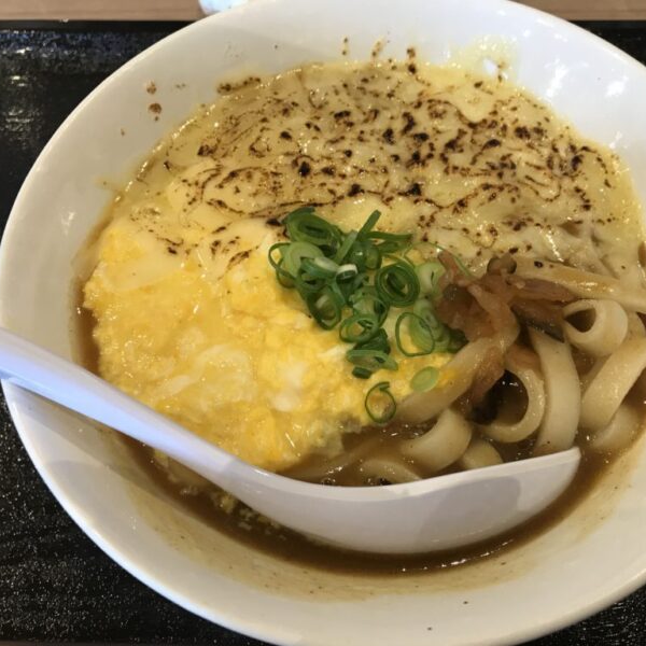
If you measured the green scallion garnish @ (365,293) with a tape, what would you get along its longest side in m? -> about 0.061 meters
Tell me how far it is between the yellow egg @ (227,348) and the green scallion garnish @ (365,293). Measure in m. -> about 0.041 meters
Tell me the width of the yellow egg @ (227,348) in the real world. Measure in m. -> about 0.060 meters
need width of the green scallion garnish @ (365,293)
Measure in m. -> about 0.036 meters
